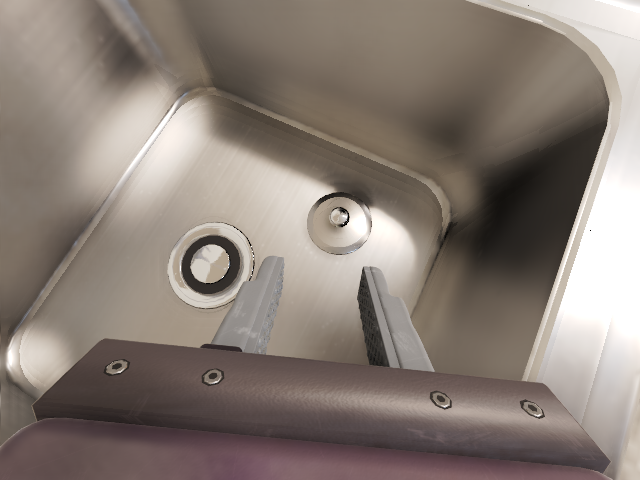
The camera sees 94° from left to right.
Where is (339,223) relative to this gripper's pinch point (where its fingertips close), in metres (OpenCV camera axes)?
(0.018, -0.036, 0.126)

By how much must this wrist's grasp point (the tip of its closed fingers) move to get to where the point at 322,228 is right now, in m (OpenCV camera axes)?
(0.002, -0.032, 0.145)

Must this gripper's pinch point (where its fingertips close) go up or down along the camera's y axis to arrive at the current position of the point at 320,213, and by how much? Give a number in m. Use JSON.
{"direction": "up", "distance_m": 0.048}

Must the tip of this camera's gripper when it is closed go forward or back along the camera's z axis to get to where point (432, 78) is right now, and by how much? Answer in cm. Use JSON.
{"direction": "forward", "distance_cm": 5.6}

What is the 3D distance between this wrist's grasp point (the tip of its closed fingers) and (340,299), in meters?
0.14

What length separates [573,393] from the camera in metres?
0.12

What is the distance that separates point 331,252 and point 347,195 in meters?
0.06

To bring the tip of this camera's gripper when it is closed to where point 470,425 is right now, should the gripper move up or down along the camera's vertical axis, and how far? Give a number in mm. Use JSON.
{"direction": "down", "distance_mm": 18}

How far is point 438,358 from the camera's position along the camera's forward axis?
0.643ft

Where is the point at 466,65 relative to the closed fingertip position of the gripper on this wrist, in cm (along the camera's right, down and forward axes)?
(9.6, -13.6, 3.7)

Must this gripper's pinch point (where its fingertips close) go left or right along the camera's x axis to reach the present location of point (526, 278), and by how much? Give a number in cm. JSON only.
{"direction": "right", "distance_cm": 10.1}

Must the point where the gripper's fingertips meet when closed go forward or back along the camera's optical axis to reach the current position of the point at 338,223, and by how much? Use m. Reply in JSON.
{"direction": "forward", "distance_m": 0.126}

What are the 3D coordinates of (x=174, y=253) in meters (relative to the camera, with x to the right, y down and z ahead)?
(-0.153, 0.014, 0.315)

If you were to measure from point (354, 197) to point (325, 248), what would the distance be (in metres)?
0.06

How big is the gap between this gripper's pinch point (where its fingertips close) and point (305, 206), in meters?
0.17

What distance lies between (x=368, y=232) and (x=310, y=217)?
62 mm

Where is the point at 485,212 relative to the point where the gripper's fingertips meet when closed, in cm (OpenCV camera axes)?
(13.0, -4.2, 7.4)

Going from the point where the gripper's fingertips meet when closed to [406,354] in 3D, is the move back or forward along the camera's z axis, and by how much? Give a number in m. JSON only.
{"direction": "back", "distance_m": 0.065}

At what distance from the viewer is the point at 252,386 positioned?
64 millimetres

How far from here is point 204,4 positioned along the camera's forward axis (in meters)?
0.26
